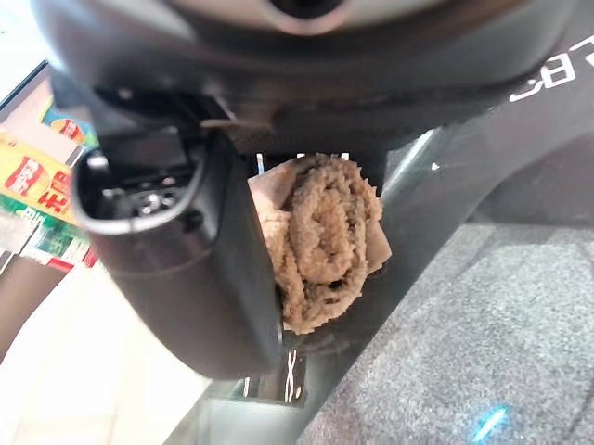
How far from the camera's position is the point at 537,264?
15.66 inches

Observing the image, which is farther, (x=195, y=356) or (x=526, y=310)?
(x=526, y=310)

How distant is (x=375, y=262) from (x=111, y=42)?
0.088m

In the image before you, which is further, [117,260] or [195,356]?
[195,356]

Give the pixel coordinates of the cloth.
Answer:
[323, 240]

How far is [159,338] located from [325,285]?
48 millimetres

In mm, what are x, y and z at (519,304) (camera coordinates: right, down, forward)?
(313, 104, 392)

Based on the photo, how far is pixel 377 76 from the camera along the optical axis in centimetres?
5.0

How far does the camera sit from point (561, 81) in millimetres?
130

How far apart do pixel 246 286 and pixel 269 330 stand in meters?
0.020

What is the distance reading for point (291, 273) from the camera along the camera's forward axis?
8.6 cm

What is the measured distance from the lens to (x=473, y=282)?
444 millimetres

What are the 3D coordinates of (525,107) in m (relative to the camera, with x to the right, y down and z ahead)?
(0.114, -0.061, 0.139)

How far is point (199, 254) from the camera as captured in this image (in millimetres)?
59

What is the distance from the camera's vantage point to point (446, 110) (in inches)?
2.26

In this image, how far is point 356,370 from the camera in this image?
0.508 meters

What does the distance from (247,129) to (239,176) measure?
1.1 centimetres

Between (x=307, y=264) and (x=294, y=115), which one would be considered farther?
(x=307, y=264)
